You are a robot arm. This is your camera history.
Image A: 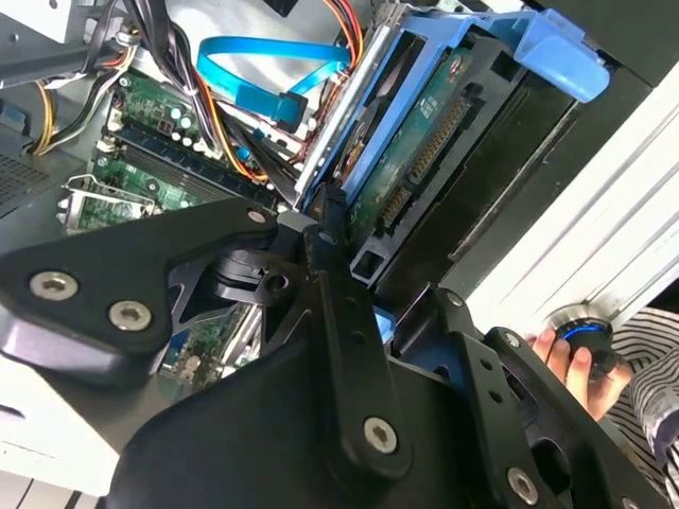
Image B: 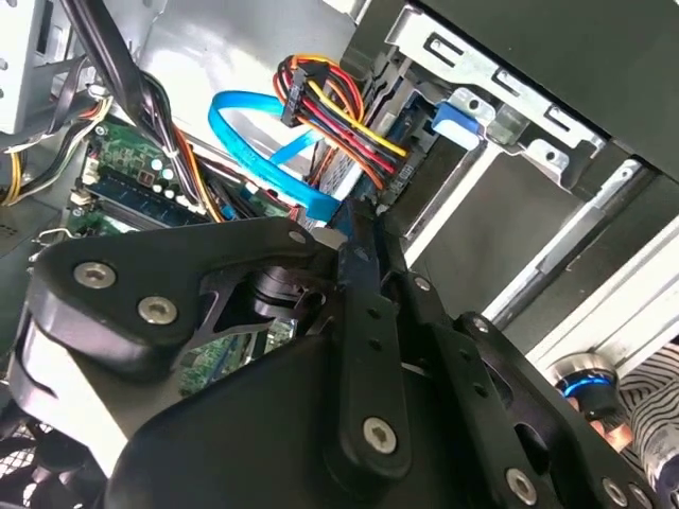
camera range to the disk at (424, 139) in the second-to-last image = 12.0 centimeters
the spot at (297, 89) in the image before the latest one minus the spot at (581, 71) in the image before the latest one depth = 16.5 centimeters
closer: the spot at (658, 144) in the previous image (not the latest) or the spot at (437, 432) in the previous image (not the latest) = the spot at (437, 432) in the previous image (not the latest)
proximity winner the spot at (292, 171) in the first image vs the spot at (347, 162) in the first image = the spot at (347, 162) in the first image
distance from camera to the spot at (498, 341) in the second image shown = 11.3 centimeters
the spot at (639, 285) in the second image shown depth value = 37.7 centimeters
